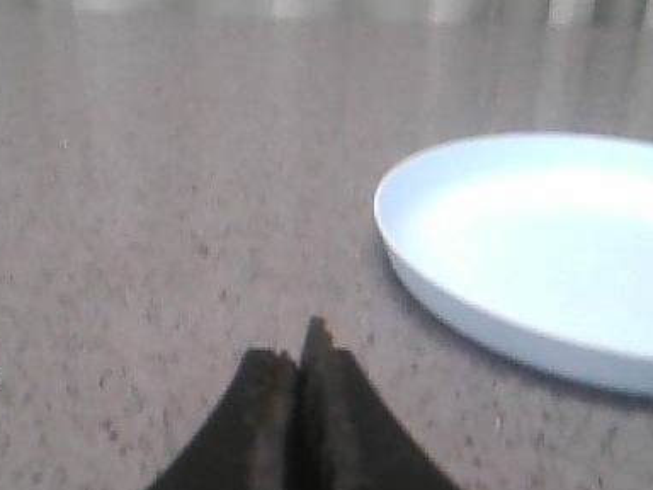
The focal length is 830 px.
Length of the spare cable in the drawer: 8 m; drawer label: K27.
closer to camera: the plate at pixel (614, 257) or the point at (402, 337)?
The point at (402, 337) is in front.
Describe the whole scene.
A pale, shallow round plate sits on a speckled brownish-grey surface and is cut off by the right edge of the photo. Dark gripper fingers reach in from the bottom, and a blurry pale band runs along the top. The rest of the surface in view looks clear.
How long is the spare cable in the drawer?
8 m
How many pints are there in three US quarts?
There are six pints in three US quarts.
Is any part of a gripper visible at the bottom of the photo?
Yes, its dark fingers are.
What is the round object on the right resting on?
It is resting on a speckled, brownish-grey surface.
